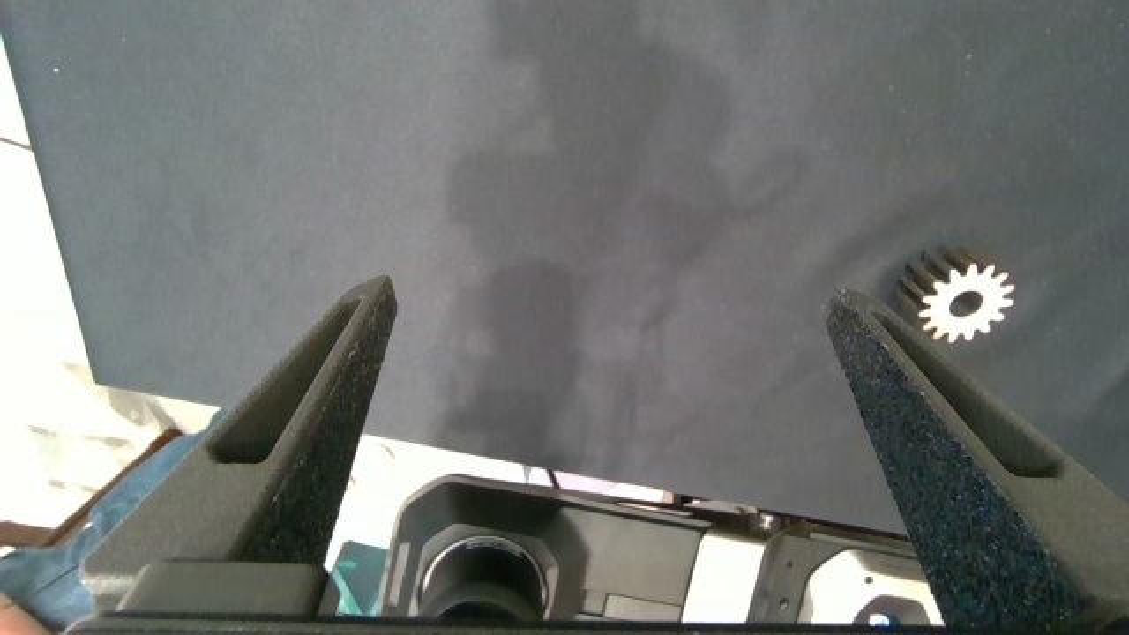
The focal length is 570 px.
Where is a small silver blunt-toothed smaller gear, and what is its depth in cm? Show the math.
Pixel: (955, 290)
Edges: (921, 258), (990, 327)
Size in pixels = √((990 - 921)² + (327 - 258)²) = 98 px
Actual size ≈ 4.5 cm
Distance = focal length · actual size / size in pixels = 570 · 4.5 / 98 = 26.2 cm
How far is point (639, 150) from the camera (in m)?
0.267
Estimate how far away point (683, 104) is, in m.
0.256
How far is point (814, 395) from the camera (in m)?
0.331
